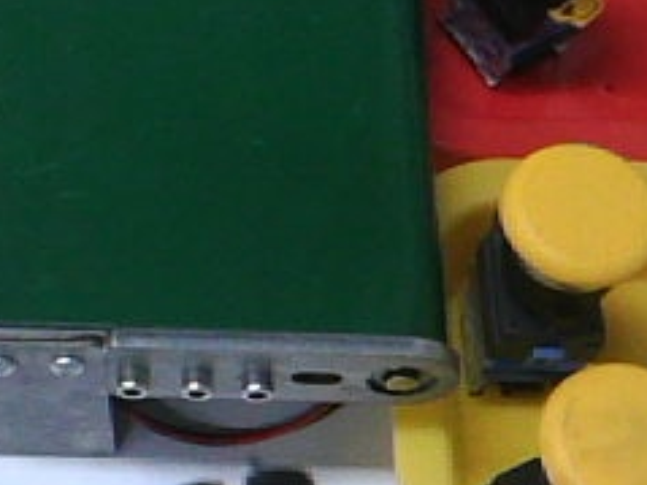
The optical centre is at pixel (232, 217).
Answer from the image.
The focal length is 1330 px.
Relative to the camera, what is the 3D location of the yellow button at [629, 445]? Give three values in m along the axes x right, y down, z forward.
(0.084, 0.048, 0.282)
